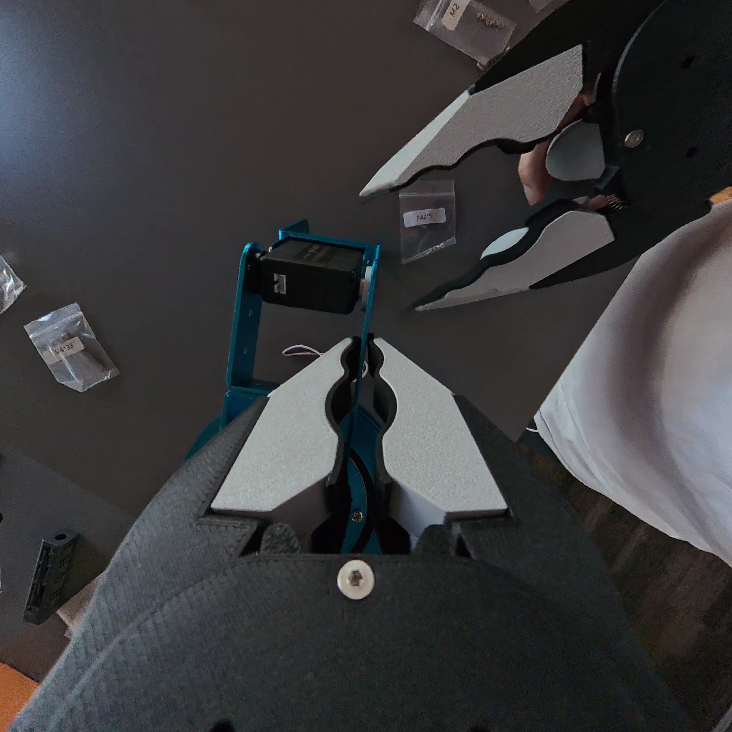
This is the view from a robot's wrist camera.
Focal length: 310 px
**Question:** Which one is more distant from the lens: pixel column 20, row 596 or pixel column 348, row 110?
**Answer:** pixel column 20, row 596

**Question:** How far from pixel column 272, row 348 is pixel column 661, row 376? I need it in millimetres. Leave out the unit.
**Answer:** 291

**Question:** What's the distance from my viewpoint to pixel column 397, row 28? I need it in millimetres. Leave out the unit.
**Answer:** 214

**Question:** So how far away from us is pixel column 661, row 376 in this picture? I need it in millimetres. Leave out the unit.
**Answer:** 229

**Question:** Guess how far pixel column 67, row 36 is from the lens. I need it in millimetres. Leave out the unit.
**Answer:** 216

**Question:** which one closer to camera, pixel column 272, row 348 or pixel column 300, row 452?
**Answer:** pixel column 300, row 452

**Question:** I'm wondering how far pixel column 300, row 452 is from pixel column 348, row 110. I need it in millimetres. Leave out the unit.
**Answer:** 248

